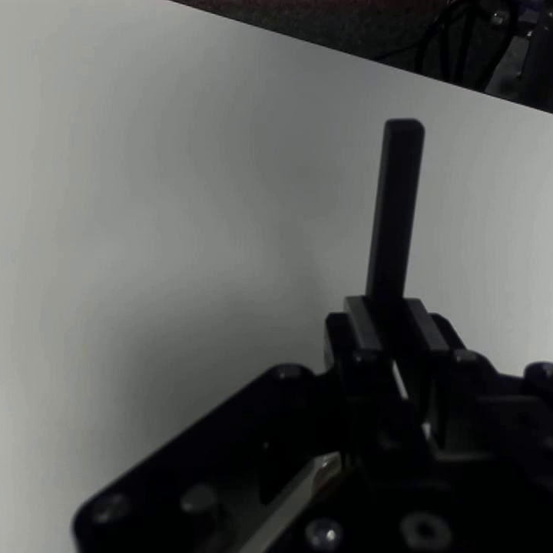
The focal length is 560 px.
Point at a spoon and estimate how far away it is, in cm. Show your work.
Position in the image: (396, 207)
Edges: (375, 210), (414, 215)
Span in the image = sqrt((414 - 375)**2 + (215 - 210)**2) = 39 px
Physical span ~ 1.1 cm
Distance from the camera = focal length * physical span / span in the image = 560 * 1.1 / 39 = 15.8 cm
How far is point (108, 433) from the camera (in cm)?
32.0
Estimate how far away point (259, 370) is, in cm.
30.9
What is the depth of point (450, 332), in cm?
14.7
